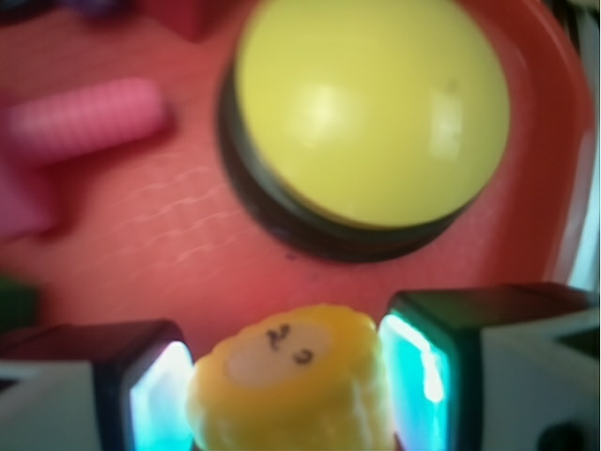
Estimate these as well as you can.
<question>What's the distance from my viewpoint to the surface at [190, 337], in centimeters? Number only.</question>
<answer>10.0</answer>
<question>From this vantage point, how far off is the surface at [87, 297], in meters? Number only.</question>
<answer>0.098</answer>
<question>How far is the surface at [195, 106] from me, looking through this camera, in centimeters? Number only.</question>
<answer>10.6</answer>
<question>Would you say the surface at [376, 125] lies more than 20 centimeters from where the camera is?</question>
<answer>no</answer>
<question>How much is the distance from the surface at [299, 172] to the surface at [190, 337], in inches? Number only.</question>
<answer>2.6</answer>
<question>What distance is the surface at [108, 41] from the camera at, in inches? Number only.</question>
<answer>4.2</answer>
